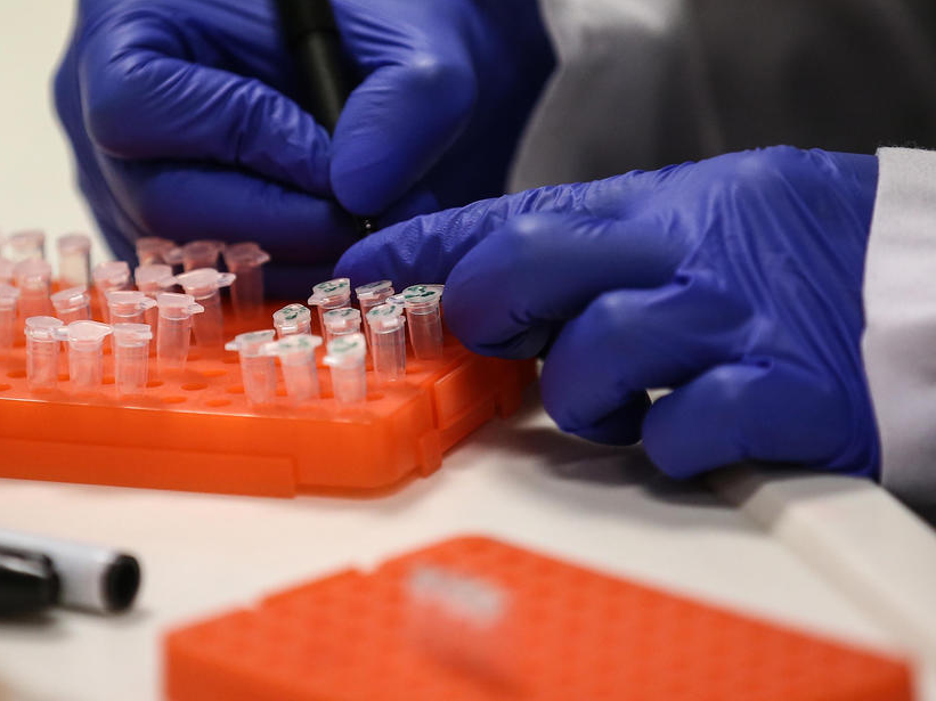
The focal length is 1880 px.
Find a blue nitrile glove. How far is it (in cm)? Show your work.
Location: (669, 302)
Opposite edges: (350, 252), (856, 334)
Span in the image = sqrt((856 - 350)^2 + (334 - 252)^2) = 513 px
Physical span ≈ 12.1 cm
Distance from the camera = focal length * physical span / span in the image = 1880 * 12.1 / 513 = 44.3 cm
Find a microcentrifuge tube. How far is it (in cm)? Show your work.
Location: (255, 365)
Opposite edges: (250, 331), (262, 404)
Span in the image = sqrt((262 - 250)^2 + (404 - 331)^2) = 74 px
Physical span ≈ 1.8 cm
Distance from the camera = focal length * physical span / span in the image = 1880 * 1.8 / 74 = 45.7 cm
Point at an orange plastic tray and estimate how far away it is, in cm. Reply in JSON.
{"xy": [169, 424], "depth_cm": 45.3}
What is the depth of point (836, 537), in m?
0.403
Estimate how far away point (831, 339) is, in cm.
44.2
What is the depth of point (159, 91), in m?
0.551
